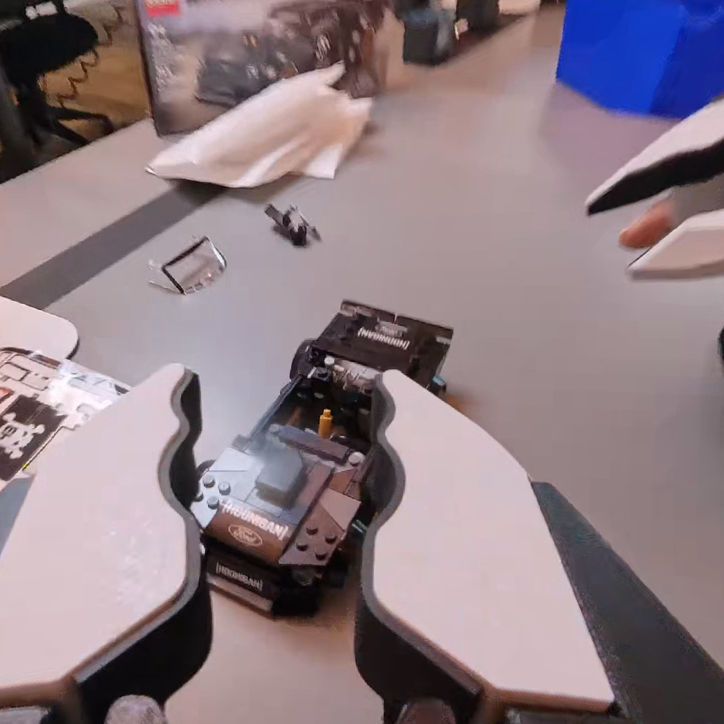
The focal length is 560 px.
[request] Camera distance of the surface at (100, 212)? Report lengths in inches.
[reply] 18.1
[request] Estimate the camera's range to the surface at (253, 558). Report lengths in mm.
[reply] 204
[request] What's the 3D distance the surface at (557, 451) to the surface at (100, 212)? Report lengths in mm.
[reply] 398
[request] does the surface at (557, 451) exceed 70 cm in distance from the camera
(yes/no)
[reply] No
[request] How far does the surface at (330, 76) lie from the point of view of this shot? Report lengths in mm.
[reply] 505
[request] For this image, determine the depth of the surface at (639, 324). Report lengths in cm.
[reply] 36.8
